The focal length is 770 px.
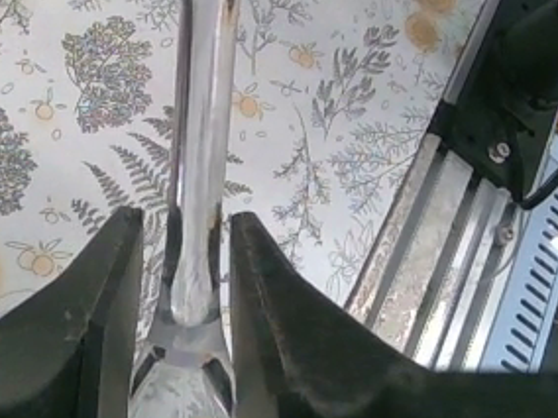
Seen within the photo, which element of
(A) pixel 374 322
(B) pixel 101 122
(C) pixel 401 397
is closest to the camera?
(C) pixel 401 397

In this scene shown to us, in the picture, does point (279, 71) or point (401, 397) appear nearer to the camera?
point (401, 397)

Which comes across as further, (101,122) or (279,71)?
(279,71)

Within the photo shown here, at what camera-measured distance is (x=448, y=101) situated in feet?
1.743

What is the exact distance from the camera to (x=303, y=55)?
1.583ft

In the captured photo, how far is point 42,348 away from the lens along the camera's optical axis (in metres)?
0.080

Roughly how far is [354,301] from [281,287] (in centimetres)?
34.9

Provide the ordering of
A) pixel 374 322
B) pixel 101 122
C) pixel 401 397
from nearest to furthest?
pixel 401 397, pixel 101 122, pixel 374 322

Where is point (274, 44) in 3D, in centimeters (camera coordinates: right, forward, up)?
(-0.3, 47.5, 10.3)

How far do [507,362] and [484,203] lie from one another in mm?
101

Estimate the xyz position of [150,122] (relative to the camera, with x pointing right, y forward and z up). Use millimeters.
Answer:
(-71, 417, 48)

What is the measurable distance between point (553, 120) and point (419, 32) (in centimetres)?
11.7

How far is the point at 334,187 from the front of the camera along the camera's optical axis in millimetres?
465

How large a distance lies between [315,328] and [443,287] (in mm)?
404

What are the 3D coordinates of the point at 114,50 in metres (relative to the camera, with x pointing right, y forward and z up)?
(-0.092, 0.419, 0.090)

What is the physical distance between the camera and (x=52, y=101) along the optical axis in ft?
1.285

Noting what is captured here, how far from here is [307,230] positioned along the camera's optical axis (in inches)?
17.59

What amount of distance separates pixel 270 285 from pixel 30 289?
28.4cm

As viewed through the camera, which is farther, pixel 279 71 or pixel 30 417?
pixel 279 71

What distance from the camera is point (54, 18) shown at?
0.405m

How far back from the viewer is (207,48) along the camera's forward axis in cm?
10.8

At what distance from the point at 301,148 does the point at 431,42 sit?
0.482ft

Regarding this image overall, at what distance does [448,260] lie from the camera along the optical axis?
1.610 ft
